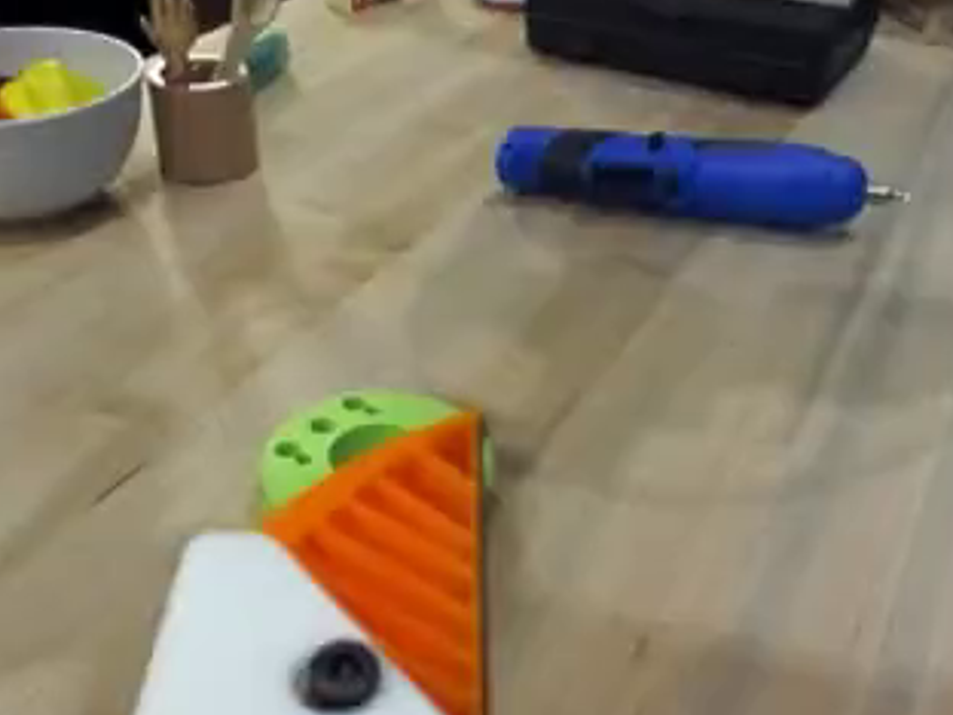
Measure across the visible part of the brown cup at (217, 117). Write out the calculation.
Physical span ≈ 5.4 cm
Edges: (157, 127), (250, 113)
Apparent span = √((250 - 157)² + (127 - 113)²) = 94 px
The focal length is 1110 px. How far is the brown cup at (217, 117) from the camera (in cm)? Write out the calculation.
Distance = focal length · physical span / apparent span = 1110 · 5.4 / 94 = 63.8 cm
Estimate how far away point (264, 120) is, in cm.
73.9
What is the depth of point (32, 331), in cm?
52.4
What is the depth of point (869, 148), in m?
0.72
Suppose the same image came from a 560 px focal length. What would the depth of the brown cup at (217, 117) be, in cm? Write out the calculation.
Distance = focal length · physical span / apparent span = 560 · 5.4 / 94 = 32.2 cm
